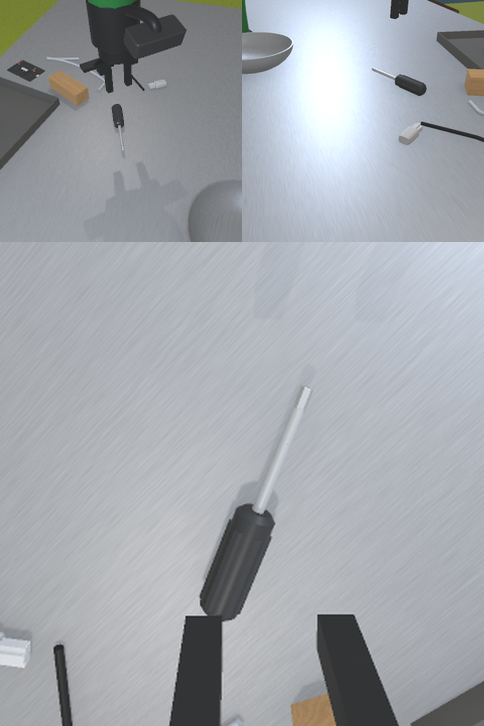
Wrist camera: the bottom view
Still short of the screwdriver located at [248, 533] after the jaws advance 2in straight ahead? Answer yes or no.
Yes.
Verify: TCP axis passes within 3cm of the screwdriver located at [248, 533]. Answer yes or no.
Yes.
